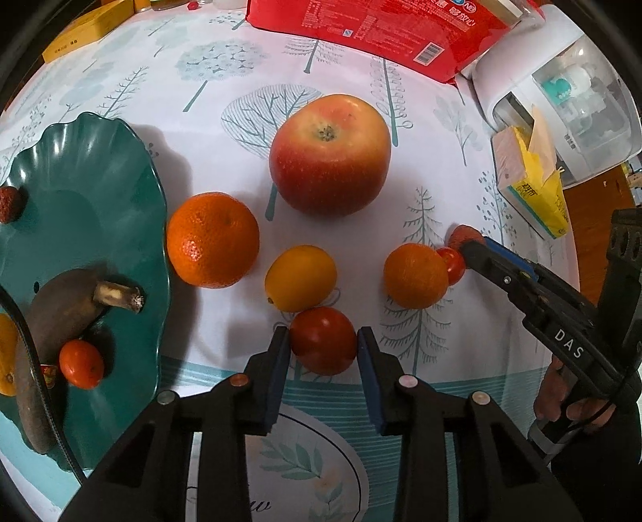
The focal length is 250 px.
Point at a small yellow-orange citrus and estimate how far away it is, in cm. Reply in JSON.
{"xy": [300, 278], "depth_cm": 11.2}
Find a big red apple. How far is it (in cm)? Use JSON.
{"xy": [330, 155], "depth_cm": 10.1}
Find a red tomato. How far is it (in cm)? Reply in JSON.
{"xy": [323, 341], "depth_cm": 11.0}
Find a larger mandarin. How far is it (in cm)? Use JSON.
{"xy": [213, 240], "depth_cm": 9.4}
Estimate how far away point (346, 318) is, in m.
0.119
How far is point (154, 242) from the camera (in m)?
0.098
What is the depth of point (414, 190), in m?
0.176
